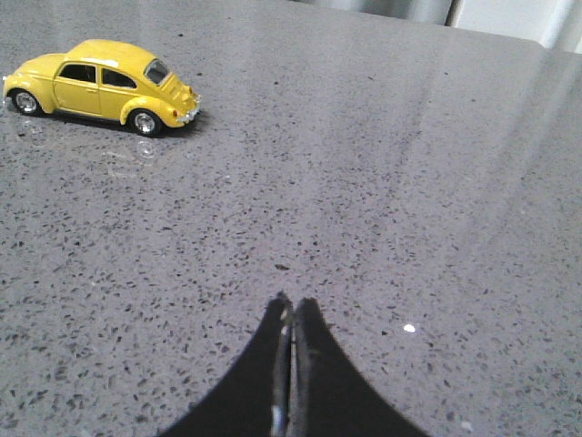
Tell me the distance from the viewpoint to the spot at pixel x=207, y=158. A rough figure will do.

Approx. 25 cm.

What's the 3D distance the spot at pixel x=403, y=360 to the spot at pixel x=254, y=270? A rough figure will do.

Approx. 7 cm.

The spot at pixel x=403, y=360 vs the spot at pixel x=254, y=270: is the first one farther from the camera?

No.

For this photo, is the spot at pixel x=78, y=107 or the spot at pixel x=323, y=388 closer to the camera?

The spot at pixel x=323, y=388.

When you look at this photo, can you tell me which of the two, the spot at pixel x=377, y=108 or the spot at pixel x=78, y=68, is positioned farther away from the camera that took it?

The spot at pixel x=377, y=108.

